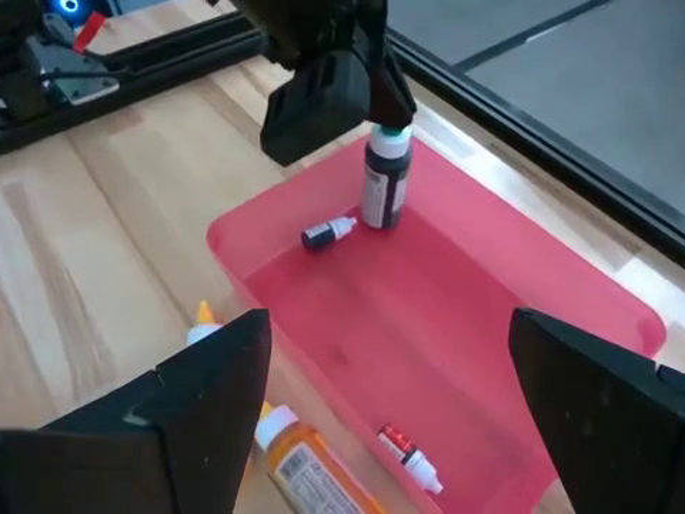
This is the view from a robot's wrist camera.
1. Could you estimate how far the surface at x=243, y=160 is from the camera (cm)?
45.3 centimeters
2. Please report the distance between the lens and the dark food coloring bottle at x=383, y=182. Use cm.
35.3 centimeters
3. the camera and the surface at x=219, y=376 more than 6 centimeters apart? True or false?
True
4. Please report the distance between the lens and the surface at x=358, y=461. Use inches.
11.6 inches
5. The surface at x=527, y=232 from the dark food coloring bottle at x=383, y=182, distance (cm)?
12.2 centimeters
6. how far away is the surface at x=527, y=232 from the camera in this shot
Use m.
0.364 meters
